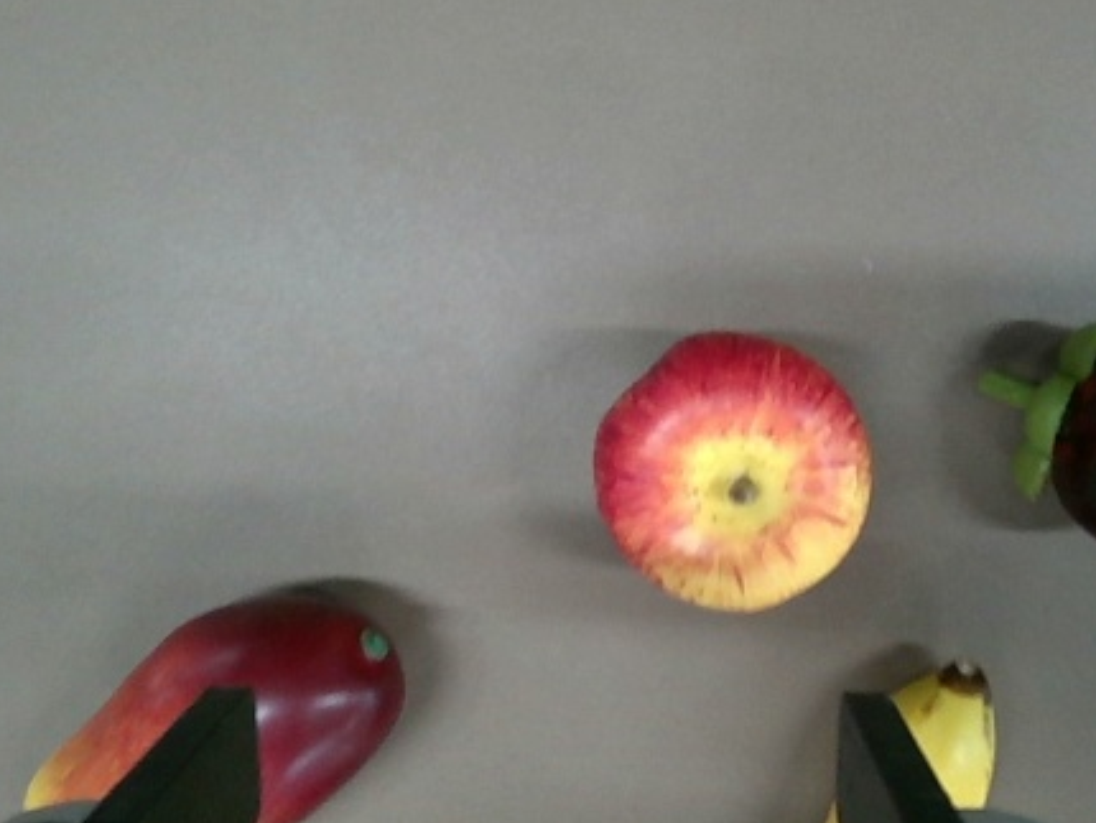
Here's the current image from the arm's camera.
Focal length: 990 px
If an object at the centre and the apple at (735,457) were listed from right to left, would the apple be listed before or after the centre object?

before

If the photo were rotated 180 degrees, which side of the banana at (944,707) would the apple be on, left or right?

right

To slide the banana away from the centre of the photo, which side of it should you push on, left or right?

left

